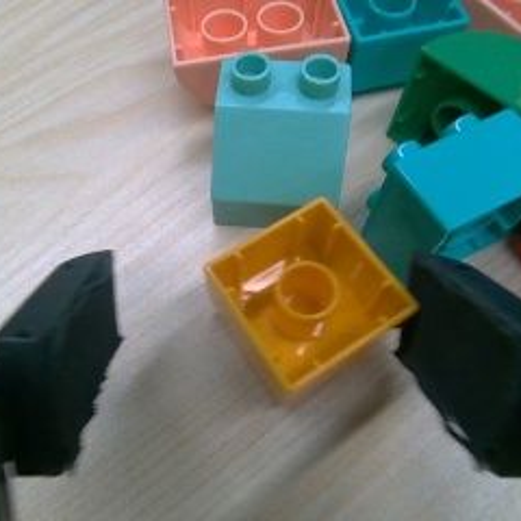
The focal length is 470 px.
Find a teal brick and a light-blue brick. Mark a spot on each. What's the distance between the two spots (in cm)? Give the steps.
Teal brick: at (465, 181), depth ≈ 9.6 cm
Light-blue brick: at (283, 135), depth ≈ 11.1 cm
Gap in the image plane ≈ 3.8 cm
Depth gap = 11.1 - 9.6 = 1.5 cm
Distance = sqrt(gap in the image plane^2 + depth gap^2) = sqrt(3.8^2 + 1.5^2) = 4.1 cm
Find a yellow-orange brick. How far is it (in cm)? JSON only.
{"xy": [305, 294], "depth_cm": 9.3}
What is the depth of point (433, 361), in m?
0.081
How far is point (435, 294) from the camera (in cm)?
7.9
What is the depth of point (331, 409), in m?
0.108
